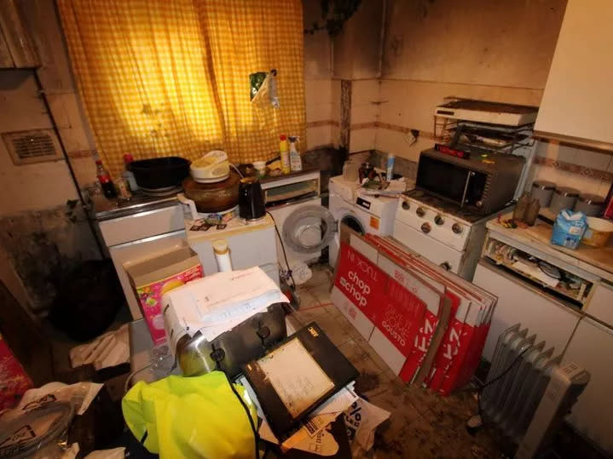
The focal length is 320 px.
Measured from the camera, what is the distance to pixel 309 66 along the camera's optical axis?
3.30 m

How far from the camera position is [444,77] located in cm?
276

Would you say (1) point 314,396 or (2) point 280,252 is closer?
(1) point 314,396

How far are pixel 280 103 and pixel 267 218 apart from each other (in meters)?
1.26

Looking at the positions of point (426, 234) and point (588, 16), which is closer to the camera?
point (588, 16)

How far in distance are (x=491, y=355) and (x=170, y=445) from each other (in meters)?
2.34

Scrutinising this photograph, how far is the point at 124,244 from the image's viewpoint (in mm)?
2590

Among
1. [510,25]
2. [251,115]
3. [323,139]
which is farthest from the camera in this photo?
[323,139]

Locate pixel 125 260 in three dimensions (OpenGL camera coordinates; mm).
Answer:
(-1455, -247, -2621)

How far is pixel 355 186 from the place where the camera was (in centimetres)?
303

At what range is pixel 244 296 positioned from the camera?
1.23 metres

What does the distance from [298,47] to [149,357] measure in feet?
9.48

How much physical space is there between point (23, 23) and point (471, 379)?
403 centimetres

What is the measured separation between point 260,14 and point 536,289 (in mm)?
3020

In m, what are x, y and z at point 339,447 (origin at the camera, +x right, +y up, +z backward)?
(0.11, -0.71, -1.03)

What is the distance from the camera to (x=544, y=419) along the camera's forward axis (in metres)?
1.55

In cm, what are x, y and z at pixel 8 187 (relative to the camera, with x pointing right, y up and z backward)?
(-234, 33, -259)

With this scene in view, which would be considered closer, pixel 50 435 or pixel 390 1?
pixel 50 435

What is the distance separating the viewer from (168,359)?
140 cm

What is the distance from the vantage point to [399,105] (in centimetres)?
326

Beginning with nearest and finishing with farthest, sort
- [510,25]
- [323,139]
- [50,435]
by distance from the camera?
[50,435]
[510,25]
[323,139]

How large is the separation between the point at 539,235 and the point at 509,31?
1512mm

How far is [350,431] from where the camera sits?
55.7 inches
